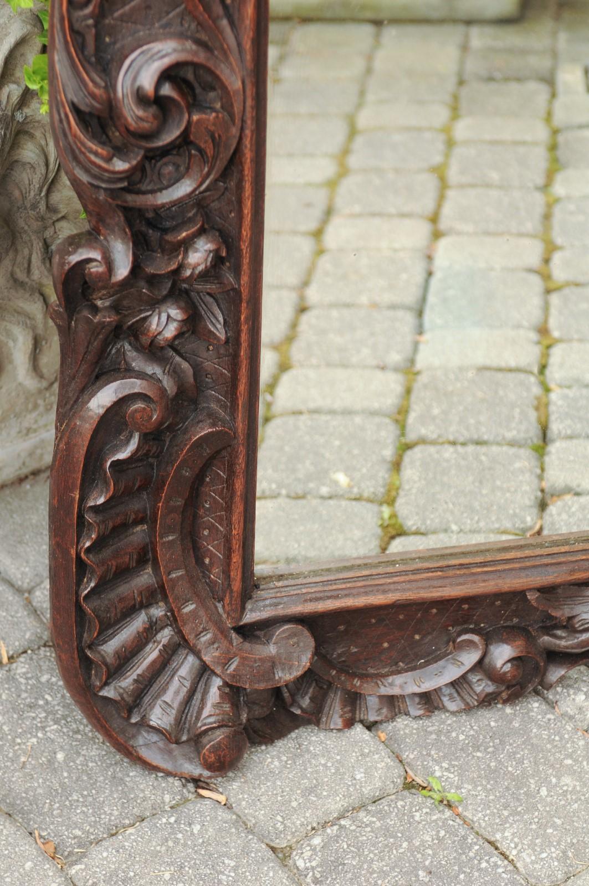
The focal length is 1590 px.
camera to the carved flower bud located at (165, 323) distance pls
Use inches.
Somewhere near 44.4 inches.

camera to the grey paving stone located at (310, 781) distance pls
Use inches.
Somewhere near 50.2 inches.

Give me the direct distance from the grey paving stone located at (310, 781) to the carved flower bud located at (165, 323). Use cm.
roughly 40.0 centimeters

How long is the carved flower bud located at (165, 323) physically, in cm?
It measures roughly 4.5 centimeters.

